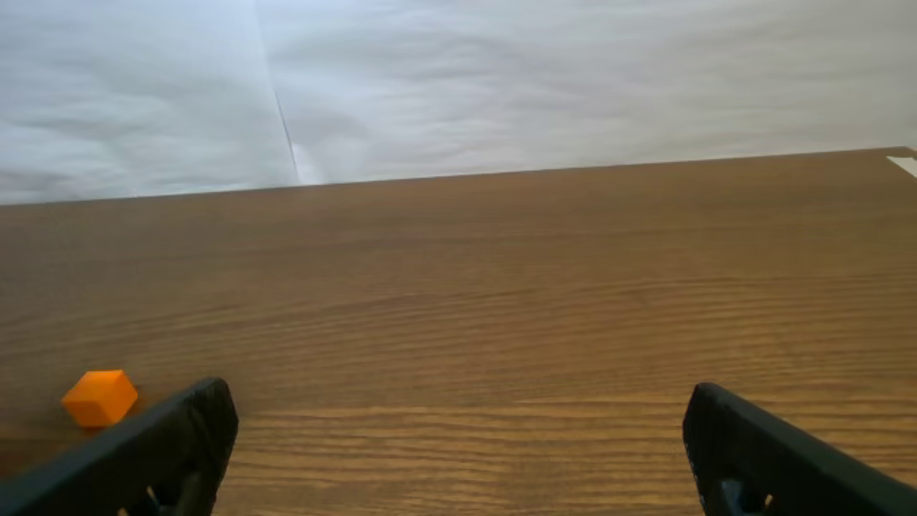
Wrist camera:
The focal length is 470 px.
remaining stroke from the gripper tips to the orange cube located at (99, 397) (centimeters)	15.1
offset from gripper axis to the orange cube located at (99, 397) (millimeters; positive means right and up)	-239, -151
